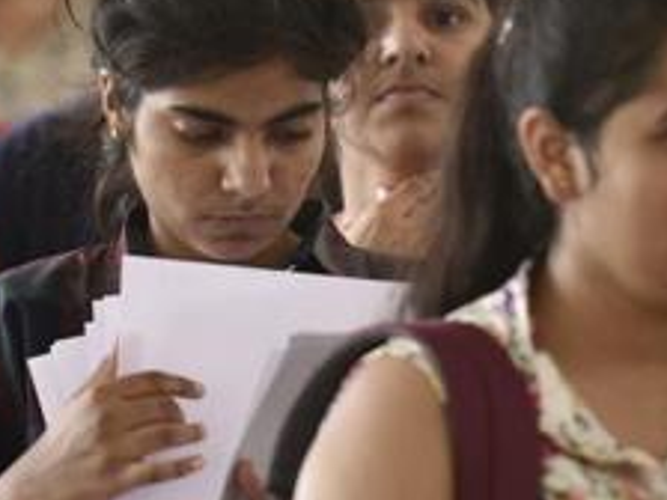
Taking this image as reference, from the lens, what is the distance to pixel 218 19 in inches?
197

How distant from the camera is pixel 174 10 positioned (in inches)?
198

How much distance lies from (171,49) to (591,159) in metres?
0.75

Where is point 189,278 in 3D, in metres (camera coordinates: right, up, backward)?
(-0.11, -0.02, -4.83)

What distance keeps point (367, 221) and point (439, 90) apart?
9.3 inches

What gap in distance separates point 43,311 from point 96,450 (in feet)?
0.85

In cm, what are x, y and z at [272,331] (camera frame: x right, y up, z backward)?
(-4, -6, -479)

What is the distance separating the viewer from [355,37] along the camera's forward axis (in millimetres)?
5100

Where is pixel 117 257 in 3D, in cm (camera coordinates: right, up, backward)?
(-17, -1, -509)

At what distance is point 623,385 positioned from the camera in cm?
432

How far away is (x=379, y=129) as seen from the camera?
18.1 ft

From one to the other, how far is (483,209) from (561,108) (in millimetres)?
193

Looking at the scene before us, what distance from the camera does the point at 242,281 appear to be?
15.8 ft

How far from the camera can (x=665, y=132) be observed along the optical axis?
14.0 ft

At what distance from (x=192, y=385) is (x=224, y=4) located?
32cm

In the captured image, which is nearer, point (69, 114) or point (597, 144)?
point (597, 144)

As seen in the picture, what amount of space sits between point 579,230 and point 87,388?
0.65m

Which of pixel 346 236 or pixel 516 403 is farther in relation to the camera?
pixel 346 236

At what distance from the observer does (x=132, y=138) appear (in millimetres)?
5128

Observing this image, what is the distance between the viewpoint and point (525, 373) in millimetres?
4267

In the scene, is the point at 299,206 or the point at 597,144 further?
the point at 299,206
